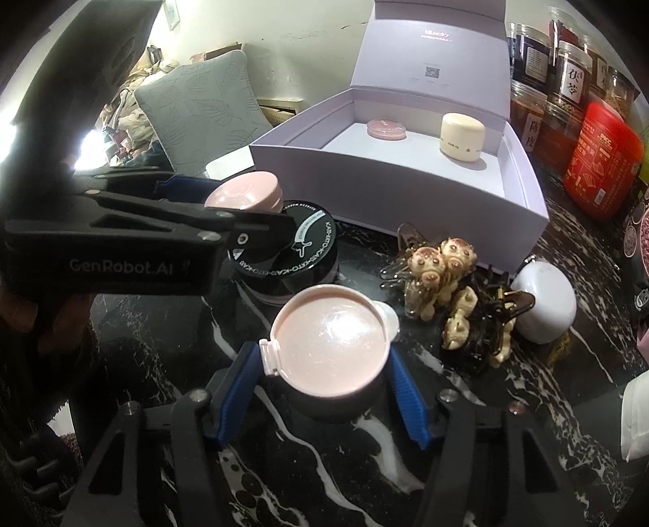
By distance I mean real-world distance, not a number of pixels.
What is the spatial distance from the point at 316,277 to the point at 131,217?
100 millimetres

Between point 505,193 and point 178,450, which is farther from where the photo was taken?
point 505,193

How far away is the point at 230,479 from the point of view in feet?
0.31

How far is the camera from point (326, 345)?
0.386ft

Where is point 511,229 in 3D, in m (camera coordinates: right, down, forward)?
(0.118, -0.032, 0.121)

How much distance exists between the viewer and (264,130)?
799 mm

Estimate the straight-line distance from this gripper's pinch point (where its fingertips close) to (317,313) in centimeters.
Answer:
2.0

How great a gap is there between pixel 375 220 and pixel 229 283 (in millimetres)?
115

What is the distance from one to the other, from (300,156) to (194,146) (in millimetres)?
732

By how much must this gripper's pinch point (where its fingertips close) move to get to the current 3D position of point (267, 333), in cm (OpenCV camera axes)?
(-3.4, -0.5, 1.6)

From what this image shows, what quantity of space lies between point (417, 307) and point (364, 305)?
0.03 metres

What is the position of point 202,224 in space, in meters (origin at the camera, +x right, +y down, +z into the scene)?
(-0.040, -0.019, 0.075)

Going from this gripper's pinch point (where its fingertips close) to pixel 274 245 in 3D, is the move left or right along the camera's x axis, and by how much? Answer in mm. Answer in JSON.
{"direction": "left", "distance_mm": 27}

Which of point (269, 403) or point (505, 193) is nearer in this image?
point (269, 403)

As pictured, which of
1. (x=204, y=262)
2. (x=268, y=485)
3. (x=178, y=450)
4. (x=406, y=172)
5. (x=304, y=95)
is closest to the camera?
(x=178, y=450)

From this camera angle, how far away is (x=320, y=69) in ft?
1.90

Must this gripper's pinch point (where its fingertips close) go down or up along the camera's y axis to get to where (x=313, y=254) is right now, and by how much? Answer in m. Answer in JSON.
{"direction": "up", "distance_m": 0.051}

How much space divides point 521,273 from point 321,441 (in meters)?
0.15

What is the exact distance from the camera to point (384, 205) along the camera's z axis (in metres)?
0.16

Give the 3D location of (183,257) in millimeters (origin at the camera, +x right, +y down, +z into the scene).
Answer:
(-42, -7, 68)

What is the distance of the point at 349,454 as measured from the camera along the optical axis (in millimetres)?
102

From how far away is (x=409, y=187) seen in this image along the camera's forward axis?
141mm

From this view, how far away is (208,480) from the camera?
0.04 meters

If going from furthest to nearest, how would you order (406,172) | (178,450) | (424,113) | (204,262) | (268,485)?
(424,113) → (406,172) → (268,485) → (204,262) → (178,450)

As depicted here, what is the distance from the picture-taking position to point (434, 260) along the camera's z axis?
0.11 meters

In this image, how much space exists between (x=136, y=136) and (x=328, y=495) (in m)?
2.31
